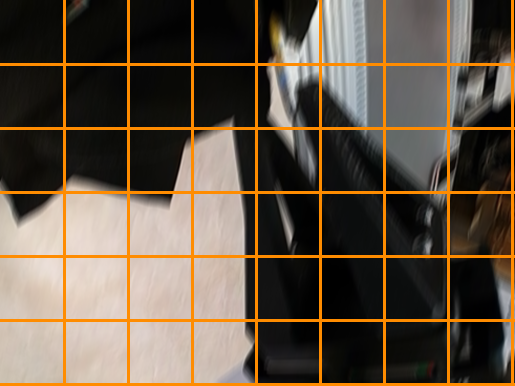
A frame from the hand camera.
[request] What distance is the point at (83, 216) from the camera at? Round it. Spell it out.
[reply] twelve inches
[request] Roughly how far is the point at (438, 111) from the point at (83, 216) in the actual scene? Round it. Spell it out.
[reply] twenty-seven inches
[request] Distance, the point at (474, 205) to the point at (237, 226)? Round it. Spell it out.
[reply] one hundred forty-five inches
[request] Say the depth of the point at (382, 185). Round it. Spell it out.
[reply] five inches
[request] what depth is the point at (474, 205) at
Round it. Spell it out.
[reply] one hundred thirty inches
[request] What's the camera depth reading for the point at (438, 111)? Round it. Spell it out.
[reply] twenty-seven inches
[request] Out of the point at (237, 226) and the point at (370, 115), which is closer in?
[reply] the point at (237, 226)
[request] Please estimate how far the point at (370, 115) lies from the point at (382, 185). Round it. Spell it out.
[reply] seventeen inches
